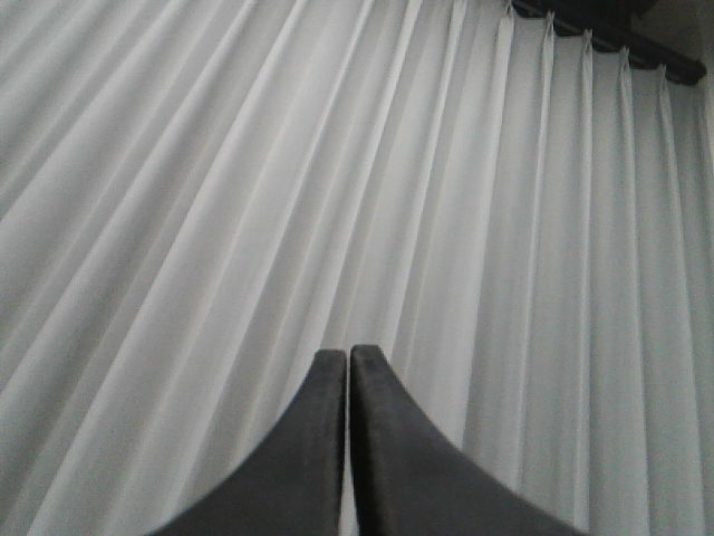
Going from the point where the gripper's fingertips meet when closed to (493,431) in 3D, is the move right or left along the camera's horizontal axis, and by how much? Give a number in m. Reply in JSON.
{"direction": "right", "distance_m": 0.264}

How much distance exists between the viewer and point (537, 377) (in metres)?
1.047

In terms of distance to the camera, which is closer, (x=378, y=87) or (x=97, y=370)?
(x=97, y=370)

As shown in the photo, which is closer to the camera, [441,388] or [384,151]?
[441,388]

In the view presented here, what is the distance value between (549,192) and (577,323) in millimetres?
338

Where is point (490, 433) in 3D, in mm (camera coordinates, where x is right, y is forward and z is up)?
(257, 977, -328)

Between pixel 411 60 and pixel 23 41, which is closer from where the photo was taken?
pixel 23 41

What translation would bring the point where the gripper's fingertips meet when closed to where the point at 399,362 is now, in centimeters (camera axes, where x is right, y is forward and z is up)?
(9.4, 80.4, -16.4)

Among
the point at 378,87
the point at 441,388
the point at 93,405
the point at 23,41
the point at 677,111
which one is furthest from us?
the point at 677,111

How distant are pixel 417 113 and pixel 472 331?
1.919 ft

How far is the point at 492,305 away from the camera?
3.770ft

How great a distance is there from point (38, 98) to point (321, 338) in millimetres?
720

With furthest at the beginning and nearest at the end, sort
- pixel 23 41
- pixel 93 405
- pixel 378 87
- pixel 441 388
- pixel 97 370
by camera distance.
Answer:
pixel 378 87
pixel 23 41
pixel 441 388
pixel 97 370
pixel 93 405

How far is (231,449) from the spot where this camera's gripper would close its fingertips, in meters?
0.784

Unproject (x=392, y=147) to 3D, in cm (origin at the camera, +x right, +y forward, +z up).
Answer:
(11.4, 129.4, 23.0)

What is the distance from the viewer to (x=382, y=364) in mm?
105

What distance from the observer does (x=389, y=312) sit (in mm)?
1009

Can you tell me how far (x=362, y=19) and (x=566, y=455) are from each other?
3.646ft

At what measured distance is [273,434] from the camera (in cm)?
8.1

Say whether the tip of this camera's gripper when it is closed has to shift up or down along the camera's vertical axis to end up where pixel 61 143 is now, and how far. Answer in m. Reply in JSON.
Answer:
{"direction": "up", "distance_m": 0.224}

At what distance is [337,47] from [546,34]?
2.270 feet

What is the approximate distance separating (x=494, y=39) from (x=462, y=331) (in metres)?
0.946

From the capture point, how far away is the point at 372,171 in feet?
4.044

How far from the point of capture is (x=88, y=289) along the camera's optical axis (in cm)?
96.5

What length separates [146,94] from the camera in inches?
45.99

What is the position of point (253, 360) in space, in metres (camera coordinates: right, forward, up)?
(-0.147, 0.912, -0.187)

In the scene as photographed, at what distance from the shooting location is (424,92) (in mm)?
1408
